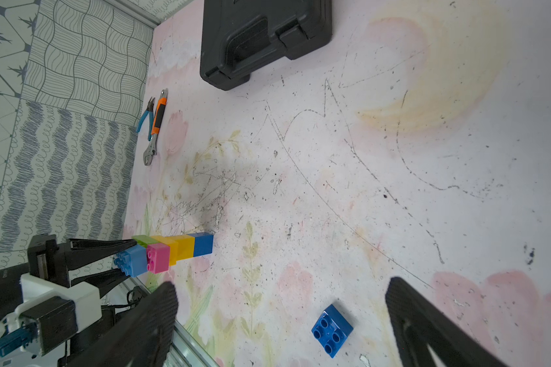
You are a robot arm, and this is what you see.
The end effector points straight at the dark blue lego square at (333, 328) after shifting 5.8 cm right and 16.6 cm down.
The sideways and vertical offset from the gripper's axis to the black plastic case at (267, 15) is 1.8 cm left and 12.6 cm up.
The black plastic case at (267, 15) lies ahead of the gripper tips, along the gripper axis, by 28.5 cm.
